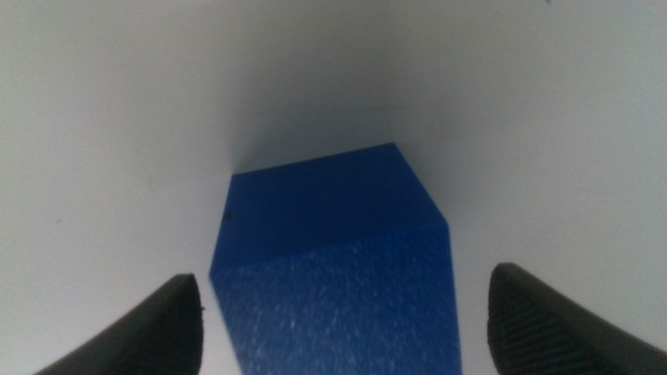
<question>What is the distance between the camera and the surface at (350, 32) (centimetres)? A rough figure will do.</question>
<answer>Its depth is about 12 centimetres.</answer>
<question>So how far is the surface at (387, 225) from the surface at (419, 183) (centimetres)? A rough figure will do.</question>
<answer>I get 2 centimetres.</answer>
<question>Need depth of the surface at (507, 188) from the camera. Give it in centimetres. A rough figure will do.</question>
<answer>I'd estimate 14 centimetres.</answer>
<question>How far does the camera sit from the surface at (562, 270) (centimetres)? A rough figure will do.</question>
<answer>Its depth is about 16 centimetres.</answer>
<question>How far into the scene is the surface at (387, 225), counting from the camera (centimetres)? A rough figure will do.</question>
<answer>The camera is 11 centimetres from the surface at (387, 225).</answer>
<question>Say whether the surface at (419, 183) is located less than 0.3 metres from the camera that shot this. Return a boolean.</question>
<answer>true</answer>
